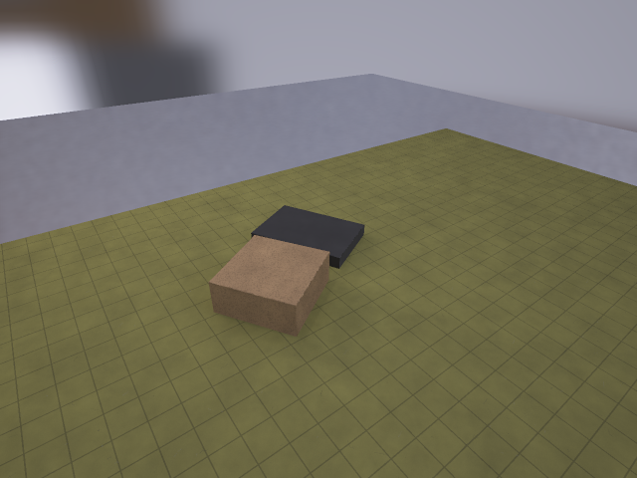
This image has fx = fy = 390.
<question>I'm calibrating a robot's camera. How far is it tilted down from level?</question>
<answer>33°</answer>
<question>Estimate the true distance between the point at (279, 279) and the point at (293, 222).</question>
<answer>0.239m</answer>
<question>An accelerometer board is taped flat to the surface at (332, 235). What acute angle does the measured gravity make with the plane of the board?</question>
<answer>90°</answer>
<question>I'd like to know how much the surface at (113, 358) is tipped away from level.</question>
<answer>0°</answer>
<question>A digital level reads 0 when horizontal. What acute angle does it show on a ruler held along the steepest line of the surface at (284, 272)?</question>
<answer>0°</answer>
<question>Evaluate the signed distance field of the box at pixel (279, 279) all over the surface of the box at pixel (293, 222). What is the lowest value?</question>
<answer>0.039m</answer>
